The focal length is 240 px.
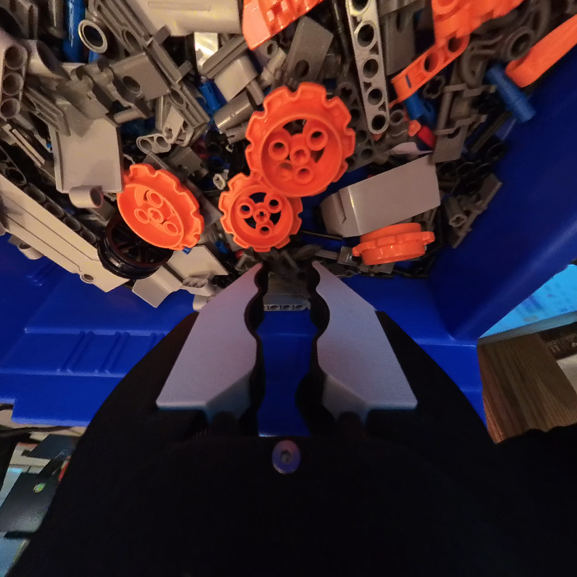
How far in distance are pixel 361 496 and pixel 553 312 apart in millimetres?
209

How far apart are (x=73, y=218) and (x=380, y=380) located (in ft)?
0.505

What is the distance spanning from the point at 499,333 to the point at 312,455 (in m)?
0.221

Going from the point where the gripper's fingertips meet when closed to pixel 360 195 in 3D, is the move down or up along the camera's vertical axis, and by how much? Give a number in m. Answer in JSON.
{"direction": "up", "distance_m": 0.027}

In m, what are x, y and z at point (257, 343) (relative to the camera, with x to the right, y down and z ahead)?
(-0.010, 0.018, 0.080)

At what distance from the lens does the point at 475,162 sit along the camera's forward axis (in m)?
0.107

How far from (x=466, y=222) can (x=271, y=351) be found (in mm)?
123

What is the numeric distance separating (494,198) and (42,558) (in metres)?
0.175

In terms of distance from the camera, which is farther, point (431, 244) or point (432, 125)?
point (431, 244)

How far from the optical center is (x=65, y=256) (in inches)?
4.92

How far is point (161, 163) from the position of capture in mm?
104

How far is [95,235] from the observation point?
5.00 inches

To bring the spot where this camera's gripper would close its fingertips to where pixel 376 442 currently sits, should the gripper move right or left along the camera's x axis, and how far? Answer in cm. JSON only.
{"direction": "right", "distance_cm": 1.9}

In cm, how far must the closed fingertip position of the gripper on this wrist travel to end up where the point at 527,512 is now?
24.3

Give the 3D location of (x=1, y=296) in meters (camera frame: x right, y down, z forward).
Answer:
(-0.169, 0.005, 0.143)

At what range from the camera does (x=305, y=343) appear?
14.7cm

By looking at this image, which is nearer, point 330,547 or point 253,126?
point 330,547

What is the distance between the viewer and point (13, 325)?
0.490ft

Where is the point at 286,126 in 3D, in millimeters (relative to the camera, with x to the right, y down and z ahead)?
(-1, -58, 86)

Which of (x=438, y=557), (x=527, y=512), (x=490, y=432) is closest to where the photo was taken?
(x=438, y=557)

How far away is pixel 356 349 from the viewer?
0.078 meters

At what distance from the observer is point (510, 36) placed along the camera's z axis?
72 millimetres

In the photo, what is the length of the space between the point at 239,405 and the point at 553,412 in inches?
18.67

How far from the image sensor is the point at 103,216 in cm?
12.4

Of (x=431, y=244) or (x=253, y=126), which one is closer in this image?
(x=253, y=126)

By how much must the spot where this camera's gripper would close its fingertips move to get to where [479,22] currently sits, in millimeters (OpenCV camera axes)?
(51, -56, -86)

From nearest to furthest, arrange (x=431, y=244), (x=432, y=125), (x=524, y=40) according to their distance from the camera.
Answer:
1. (x=524, y=40)
2. (x=432, y=125)
3. (x=431, y=244)
